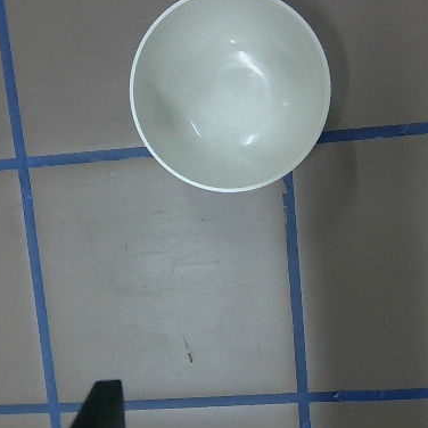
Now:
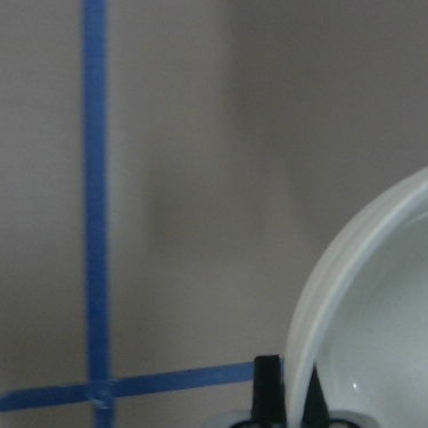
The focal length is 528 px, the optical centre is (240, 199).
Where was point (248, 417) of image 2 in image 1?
on the gripper
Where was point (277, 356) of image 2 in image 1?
on the gripper
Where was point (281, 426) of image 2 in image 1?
on the gripper
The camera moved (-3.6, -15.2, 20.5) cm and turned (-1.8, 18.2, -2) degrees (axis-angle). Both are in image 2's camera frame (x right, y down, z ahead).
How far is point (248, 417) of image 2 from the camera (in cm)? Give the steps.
Same point in image 1: it moves with the camera, so can't triangulate
Depth ≈ 12.2 cm
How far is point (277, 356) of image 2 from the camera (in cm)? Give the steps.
Same point in image 1: it moves with the camera, so can't triangulate
Depth ≈ 15.7 cm
